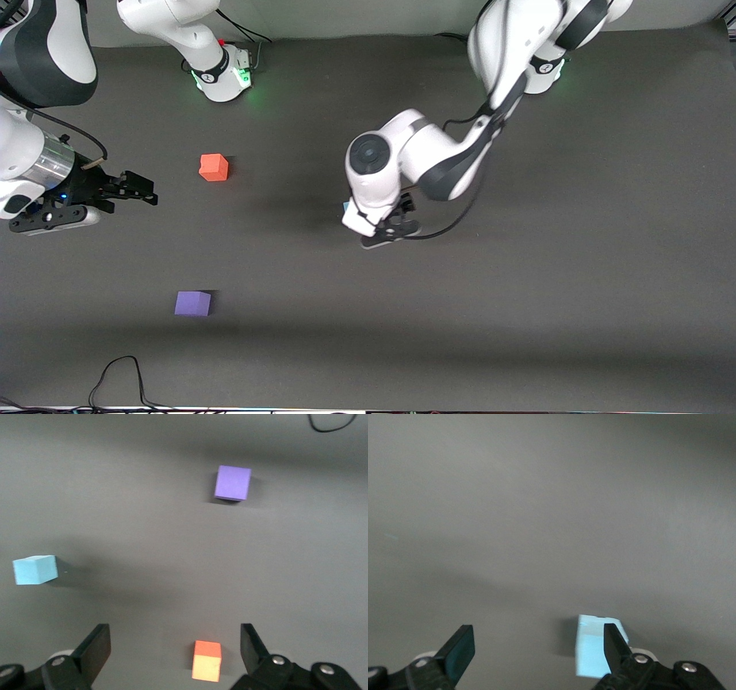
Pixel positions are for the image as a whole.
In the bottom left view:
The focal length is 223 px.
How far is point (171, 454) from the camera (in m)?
0.50
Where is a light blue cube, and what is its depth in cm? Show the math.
Location: (35, 570)
Opposite edges: (33, 556), (37, 584)
Size in pixels = √((37 − 33)² + (584 − 556)²) = 28 px
Real size ≈ 6.8 cm
Depth = focal length × real size / size in pixels = 223 × 6.8 / 28 = 54.2 cm
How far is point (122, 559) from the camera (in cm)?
55.2
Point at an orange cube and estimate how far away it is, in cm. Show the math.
Location: (206, 668)
Opposite edges: (192, 659), (221, 662)
Size in pixels = √((221 − 192)² + (662 − 659)²) = 29 px
Real size ≈ 6.5 cm
Depth = focal length × real size / size in pixels = 223 × 6.5 / 29 = 50.0 cm
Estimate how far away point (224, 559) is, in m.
0.53
